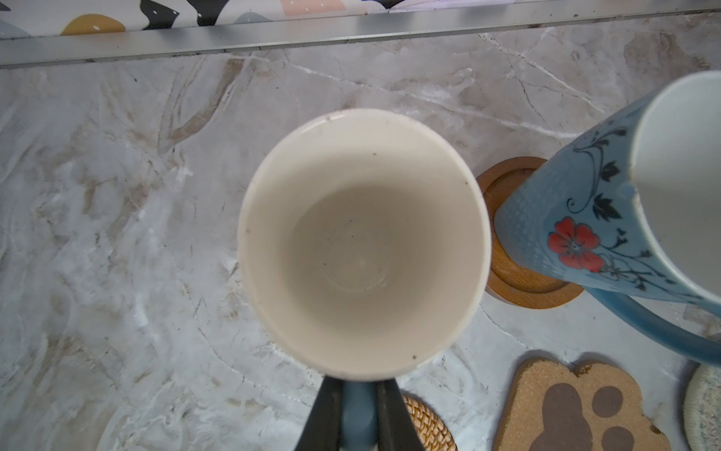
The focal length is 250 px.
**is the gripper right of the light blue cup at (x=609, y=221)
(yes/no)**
no

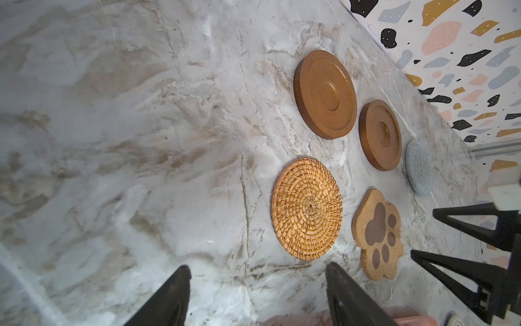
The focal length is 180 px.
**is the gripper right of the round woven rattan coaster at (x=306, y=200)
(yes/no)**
no

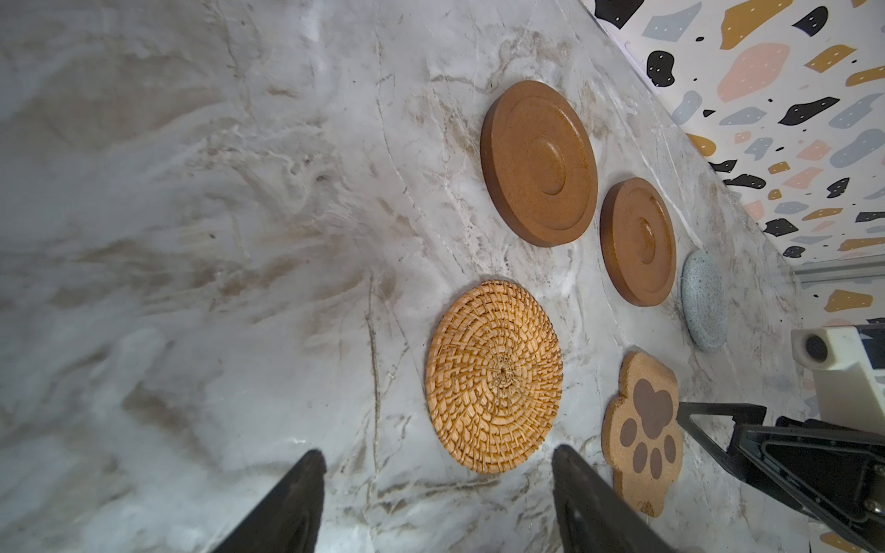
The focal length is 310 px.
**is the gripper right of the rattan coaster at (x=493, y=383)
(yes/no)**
no

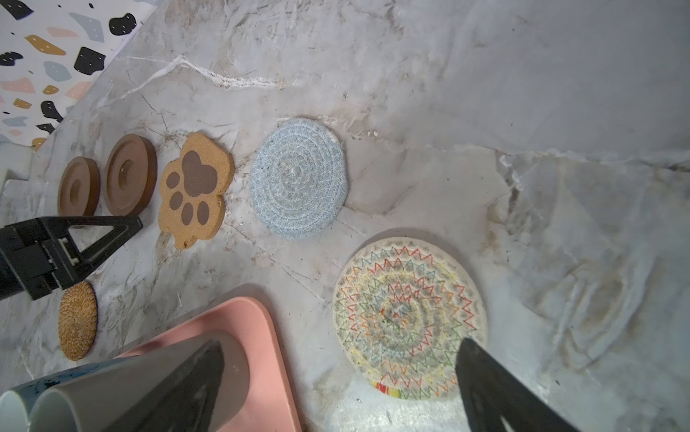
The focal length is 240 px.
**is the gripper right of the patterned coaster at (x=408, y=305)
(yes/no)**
no

